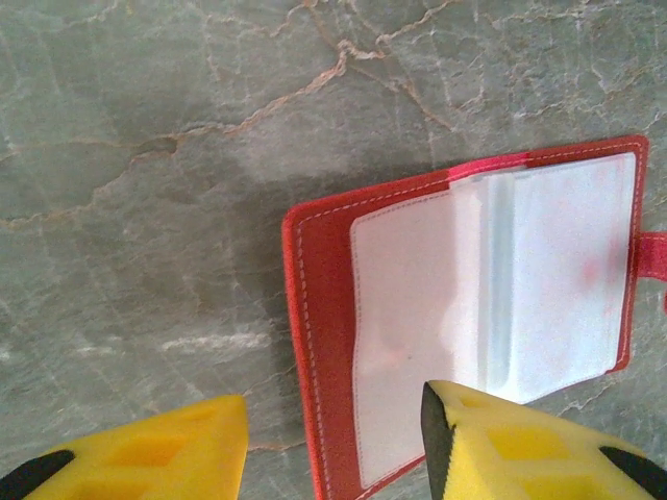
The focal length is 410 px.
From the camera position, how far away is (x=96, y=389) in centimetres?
11.9

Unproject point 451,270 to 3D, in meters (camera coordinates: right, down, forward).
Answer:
(0.041, 0.006, 0.137)

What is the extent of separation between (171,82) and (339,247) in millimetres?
63

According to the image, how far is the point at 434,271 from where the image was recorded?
135 mm

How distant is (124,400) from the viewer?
12.2 centimetres

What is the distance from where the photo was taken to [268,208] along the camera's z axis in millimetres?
122

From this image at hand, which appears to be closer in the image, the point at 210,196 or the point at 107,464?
the point at 107,464

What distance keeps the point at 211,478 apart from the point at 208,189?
7.4cm

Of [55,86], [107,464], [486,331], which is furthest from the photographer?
[486,331]

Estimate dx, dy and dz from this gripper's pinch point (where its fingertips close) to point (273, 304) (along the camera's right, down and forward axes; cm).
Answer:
(-1.9, -1.8, 3.7)

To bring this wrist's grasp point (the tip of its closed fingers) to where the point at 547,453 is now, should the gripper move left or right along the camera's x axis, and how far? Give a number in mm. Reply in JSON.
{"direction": "right", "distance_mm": 35}

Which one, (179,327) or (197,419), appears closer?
(197,419)

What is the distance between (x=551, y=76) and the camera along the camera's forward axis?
143 mm

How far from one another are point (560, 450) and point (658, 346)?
7.55 inches

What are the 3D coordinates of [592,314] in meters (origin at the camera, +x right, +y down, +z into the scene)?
(0.109, 0.026, 0.168)

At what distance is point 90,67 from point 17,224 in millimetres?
43

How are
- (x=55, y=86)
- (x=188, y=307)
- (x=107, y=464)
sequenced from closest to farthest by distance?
(x=107, y=464) < (x=55, y=86) < (x=188, y=307)

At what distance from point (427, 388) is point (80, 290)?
9.4cm

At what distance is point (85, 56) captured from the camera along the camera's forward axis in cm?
9.8

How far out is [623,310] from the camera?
17.6cm

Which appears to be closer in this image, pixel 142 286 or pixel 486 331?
pixel 142 286

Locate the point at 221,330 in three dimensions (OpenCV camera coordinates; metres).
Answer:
(-0.033, 0.025, 0.127)

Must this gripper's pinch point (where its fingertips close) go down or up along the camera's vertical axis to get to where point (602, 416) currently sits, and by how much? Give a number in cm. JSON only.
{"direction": "down", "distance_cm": 4.8}

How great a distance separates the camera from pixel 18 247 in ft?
0.340

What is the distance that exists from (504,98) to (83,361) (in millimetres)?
156

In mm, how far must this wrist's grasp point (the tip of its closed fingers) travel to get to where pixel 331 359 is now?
32

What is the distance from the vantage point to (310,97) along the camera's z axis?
0.386 ft
